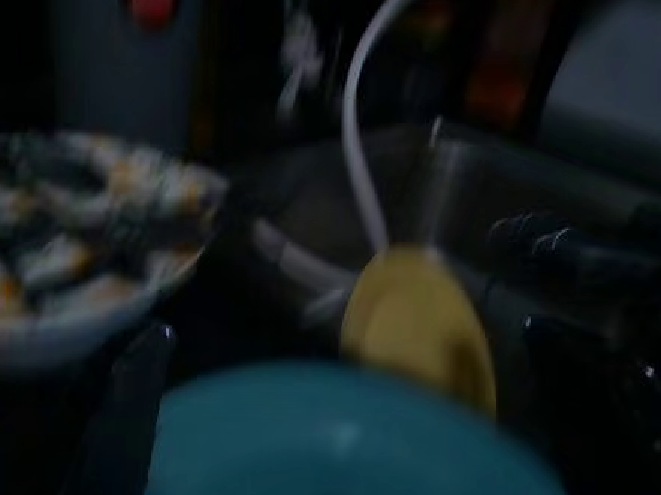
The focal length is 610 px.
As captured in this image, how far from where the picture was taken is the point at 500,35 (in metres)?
0.810

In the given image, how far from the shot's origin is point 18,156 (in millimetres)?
330

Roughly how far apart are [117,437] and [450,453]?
9.03 inches

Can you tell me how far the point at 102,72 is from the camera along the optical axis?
1.342 ft

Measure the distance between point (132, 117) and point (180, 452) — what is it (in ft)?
0.881

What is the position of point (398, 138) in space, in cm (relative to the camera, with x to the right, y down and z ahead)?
(8.5, -13.8, 76.2)

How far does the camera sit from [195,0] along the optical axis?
16.72 inches

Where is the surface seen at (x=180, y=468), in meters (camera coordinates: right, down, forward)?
(-0.062, 0.091, 0.248)

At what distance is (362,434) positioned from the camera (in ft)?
0.939

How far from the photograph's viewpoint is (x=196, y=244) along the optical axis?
0.306 m

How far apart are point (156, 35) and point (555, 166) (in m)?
0.515

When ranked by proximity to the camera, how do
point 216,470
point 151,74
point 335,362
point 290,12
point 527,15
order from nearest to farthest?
point 216,470
point 335,362
point 151,74
point 290,12
point 527,15

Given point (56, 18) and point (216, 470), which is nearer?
point (216, 470)

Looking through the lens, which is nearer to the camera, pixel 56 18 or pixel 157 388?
pixel 157 388

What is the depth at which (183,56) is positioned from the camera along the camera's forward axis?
1.439 ft

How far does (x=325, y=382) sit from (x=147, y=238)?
0.115 meters

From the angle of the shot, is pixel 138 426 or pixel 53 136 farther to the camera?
pixel 53 136

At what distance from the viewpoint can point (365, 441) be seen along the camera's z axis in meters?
0.284

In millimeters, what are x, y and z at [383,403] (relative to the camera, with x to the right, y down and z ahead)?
(25, 74, 295)

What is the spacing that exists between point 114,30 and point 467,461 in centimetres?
34.3

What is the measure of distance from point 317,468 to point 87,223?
0.537ft

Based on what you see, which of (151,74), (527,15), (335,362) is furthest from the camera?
(527,15)

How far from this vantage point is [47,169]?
33.7 cm
